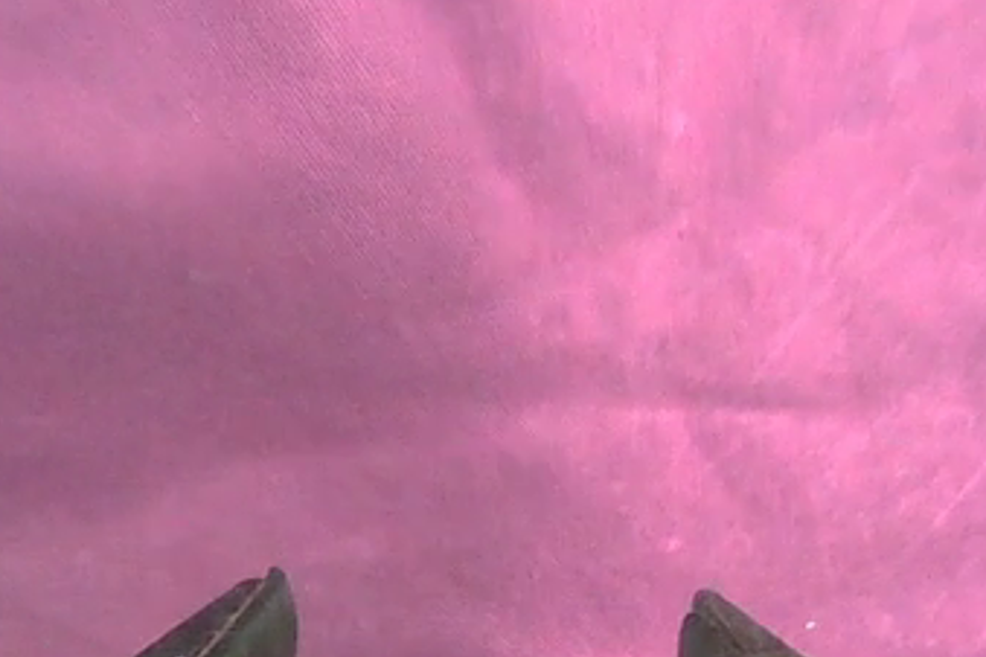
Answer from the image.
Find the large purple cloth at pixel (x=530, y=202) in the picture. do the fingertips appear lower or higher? Lower
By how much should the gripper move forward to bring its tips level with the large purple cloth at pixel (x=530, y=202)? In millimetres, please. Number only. 50
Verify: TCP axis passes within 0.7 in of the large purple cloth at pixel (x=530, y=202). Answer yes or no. No
